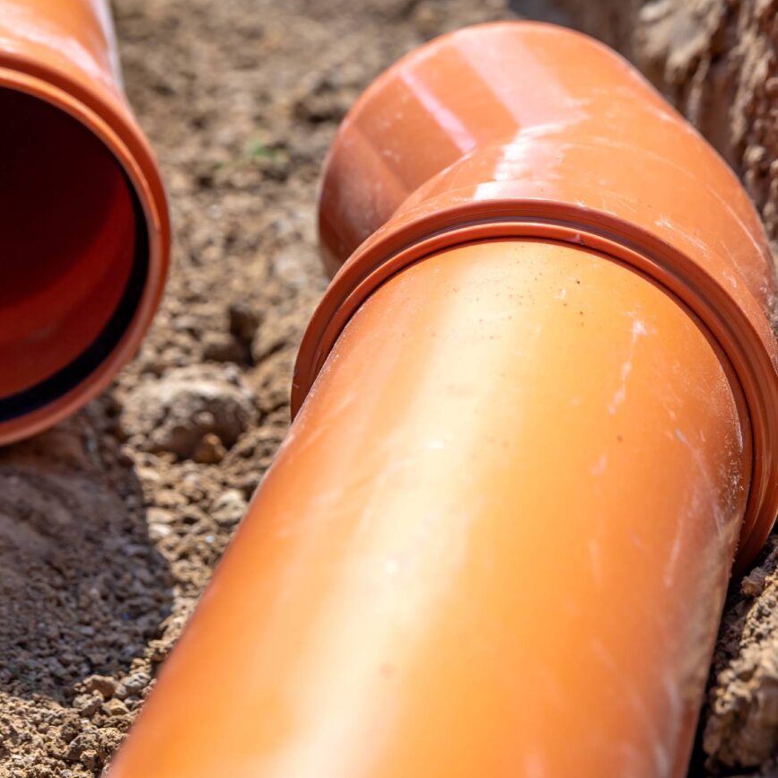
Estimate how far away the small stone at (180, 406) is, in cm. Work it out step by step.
Opposite edges: (122, 414), (257, 414)
Actual size ≈ 6.4 cm
Size in the image = 257 − 122 = 135 px
Focal length ≈ 3770 px
Distance from the camera = focal length × actual size / size in the image = 3770 × 6.4 / 135 = 178.7 cm
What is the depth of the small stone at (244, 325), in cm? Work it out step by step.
Opposite edges: (244, 303), (244, 346)
Actual size ≈ 2.1 cm
Size in the image = 346 − 303 = 43 px
Distance from the camera = focal length × actual size / size in the image = 3770 × 2.1 / 43 = 184.1 cm
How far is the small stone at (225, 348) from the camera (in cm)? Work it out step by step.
Opposite edges: (201, 348), (248, 353)
Actual size ≈ 2.3 cm
Size in the image = √((248 − 201)² + (353 − 348)²) = 47 px
Distance from the camera = focal length × actual size / size in the image = 3770 × 2.3 / 47 = 184.5 cm
